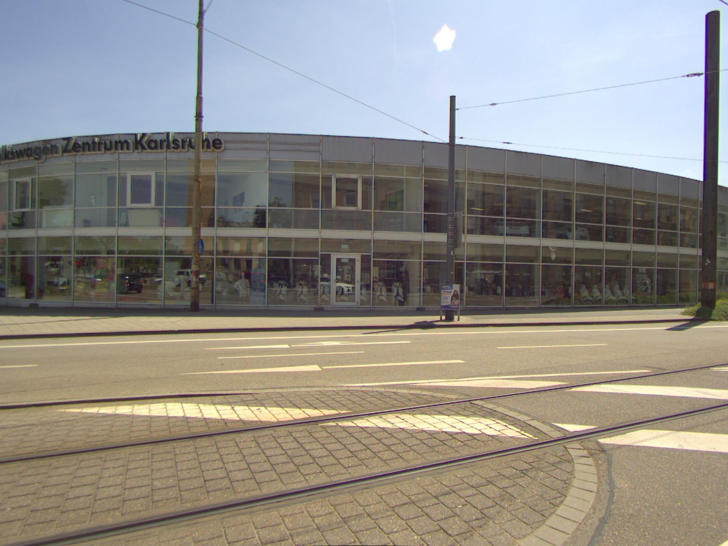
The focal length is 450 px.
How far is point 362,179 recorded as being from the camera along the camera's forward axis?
23.2 meters

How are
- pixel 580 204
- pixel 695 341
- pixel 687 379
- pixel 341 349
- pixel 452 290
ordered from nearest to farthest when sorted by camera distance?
pixel 687 379 < pixel 341 349 < pixel 695 341 < pixel 452 290 < pixel 580 204

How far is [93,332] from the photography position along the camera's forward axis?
1220 centimetres

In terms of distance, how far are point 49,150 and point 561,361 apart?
21785mm

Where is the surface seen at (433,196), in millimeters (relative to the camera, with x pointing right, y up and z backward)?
(4066, 4291, -26174)

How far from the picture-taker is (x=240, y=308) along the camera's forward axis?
18211 millimetres

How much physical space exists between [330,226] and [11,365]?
41.9ft

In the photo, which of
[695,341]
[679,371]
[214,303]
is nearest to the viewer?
[679,371]

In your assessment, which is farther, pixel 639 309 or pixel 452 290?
pixel 639 309

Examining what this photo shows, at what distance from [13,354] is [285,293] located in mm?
12234

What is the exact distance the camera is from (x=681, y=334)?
40.3 feet

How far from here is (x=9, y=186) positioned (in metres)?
20.8

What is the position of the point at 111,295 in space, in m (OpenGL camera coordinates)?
(-11.63, -1.00, -20.57)

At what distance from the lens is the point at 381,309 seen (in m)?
18.7

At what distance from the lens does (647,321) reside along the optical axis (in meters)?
16.5

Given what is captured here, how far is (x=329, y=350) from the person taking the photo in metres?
9.22

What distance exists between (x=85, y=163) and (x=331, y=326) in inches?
564

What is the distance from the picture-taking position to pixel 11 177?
68.2 feet

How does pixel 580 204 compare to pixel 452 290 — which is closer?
pixel 452 290

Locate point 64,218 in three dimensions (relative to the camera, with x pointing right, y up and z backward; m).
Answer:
(-13.28, 2.34, -19.84)

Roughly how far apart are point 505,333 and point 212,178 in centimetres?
1684

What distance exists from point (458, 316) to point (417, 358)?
8.66 meters
